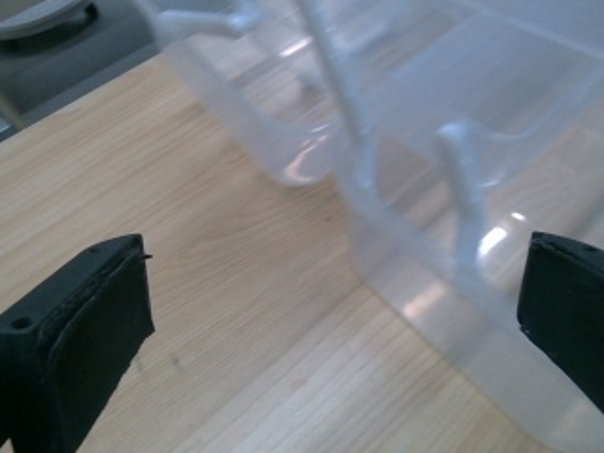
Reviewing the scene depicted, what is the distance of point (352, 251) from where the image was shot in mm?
286

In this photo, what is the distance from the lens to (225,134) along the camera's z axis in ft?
1.185

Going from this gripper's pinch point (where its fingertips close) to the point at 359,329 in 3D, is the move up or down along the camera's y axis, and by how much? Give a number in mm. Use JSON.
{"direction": "down", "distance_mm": 57}

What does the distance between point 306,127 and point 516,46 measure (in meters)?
0.208

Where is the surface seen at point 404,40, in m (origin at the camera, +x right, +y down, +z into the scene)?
(0.099, -0.180, 0.398)

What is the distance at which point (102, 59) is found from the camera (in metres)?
1.420

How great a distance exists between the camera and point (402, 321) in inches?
10.07

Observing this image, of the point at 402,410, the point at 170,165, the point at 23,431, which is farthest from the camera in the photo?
the point at 170,165

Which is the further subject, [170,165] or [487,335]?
[170,165]

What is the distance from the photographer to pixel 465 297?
0.259m

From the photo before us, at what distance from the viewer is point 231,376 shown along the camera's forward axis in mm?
250

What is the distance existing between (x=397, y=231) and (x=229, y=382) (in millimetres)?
150

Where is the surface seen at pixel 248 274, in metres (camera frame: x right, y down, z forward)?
(-0.038, 0.034, 0.286)

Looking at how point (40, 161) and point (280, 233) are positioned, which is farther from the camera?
point (40, 161)

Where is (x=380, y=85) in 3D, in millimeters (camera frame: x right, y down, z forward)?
(70, -127, 372)

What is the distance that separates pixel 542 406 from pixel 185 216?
26.2 cm

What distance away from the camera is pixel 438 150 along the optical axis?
12.78 inches

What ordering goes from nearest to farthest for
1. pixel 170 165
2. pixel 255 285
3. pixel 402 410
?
pixel 402 410 < pixel 255 285 < pixel 170 165

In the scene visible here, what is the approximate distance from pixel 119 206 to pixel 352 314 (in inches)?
8.16

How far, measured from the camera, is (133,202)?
1.087 ft

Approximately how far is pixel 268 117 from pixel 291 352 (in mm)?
209

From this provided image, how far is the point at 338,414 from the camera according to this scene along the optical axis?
23.3 cm

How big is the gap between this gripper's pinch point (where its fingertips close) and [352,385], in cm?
15.4

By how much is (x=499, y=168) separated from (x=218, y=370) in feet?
0.803

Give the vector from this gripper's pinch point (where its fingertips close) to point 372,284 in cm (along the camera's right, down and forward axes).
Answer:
(4.0, 3.0, 15.8)

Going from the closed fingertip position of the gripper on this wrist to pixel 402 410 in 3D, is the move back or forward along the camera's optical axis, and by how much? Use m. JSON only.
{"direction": "forward", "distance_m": 0.116}
